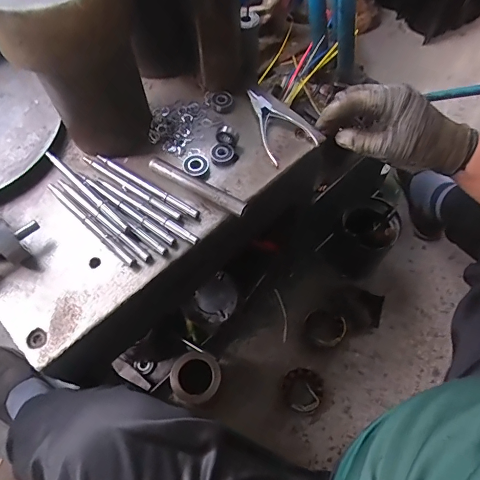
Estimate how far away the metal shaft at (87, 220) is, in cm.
49.8
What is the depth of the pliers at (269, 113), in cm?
56.5
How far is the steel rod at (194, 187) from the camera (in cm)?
51.1
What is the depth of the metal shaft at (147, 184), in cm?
51.9
